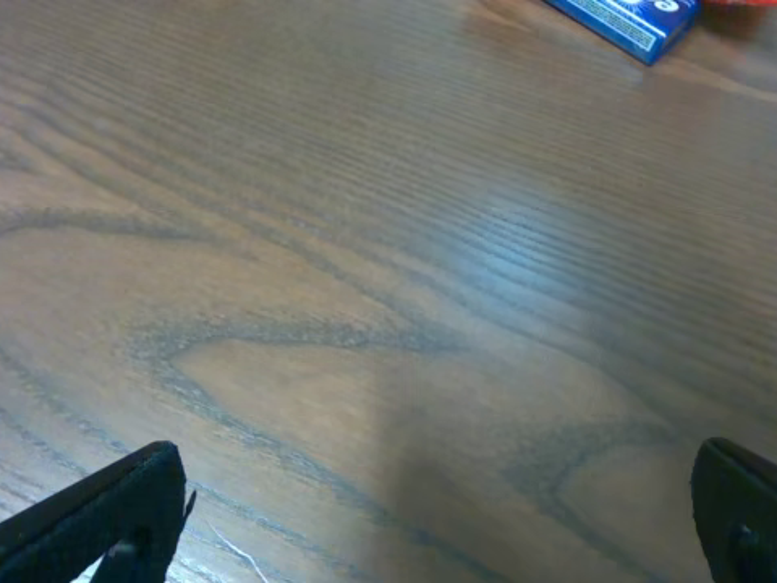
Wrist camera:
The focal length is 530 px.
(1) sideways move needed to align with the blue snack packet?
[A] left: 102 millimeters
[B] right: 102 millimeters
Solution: B
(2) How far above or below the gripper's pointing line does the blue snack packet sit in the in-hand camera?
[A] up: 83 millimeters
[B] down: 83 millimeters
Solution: A
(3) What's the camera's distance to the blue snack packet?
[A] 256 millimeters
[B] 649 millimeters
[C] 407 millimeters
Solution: A
